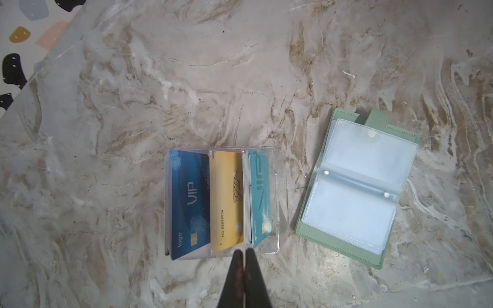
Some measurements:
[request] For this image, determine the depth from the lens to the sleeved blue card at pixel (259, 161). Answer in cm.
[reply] about 19.7 centimeters
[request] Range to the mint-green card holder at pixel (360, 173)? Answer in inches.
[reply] about 8.1 inches
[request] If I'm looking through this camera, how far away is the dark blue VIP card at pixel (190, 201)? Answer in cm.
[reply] about 17.3 centimeters
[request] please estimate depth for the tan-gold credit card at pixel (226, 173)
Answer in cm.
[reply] about 17.9 centimeters
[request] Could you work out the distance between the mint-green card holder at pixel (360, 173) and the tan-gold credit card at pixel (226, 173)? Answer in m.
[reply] about 0.158 meters
